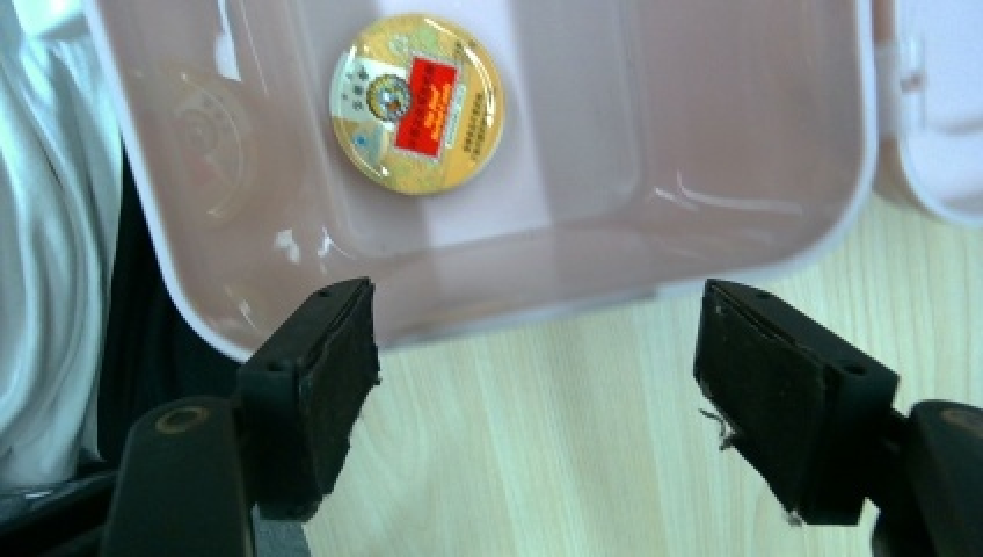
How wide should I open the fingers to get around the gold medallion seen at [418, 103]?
6.8 cm
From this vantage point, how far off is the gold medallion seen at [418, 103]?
19.9 cm
